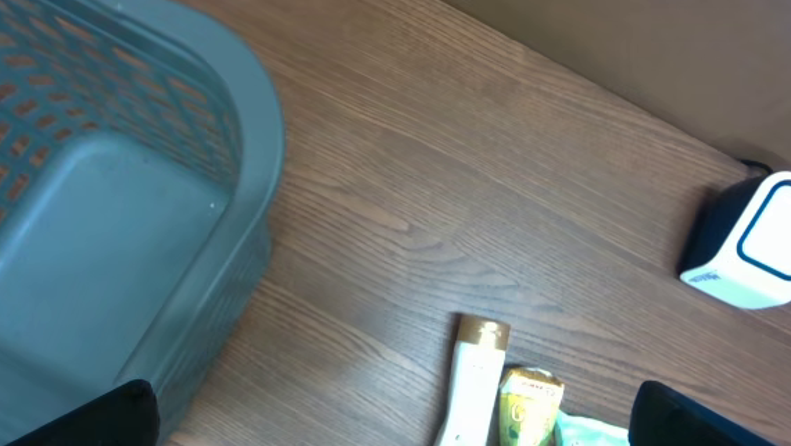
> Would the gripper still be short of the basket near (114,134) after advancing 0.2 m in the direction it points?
Yes
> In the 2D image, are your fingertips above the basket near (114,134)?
No
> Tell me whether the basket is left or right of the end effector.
Left
